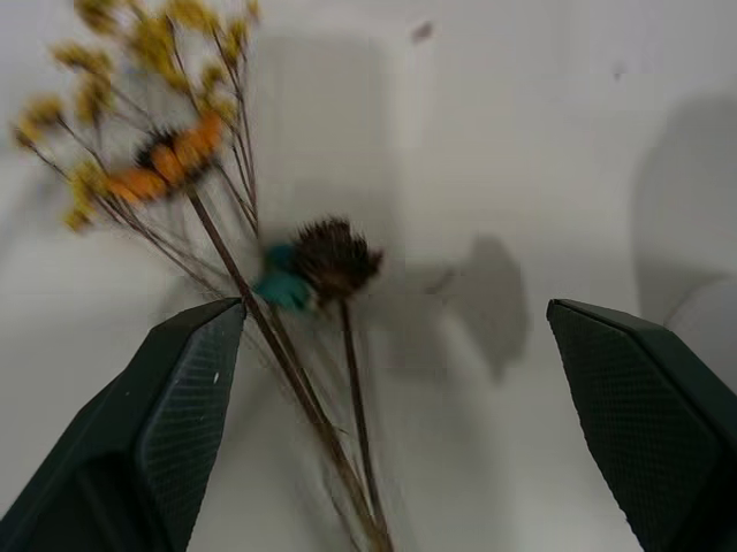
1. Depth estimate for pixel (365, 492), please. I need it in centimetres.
13.7 cm
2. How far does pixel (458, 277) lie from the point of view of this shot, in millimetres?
152 mm
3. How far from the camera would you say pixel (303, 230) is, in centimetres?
15.4 cm
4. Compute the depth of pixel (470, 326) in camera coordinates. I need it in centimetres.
14.8 cm
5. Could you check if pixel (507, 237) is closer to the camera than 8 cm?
no
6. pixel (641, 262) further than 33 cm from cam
no
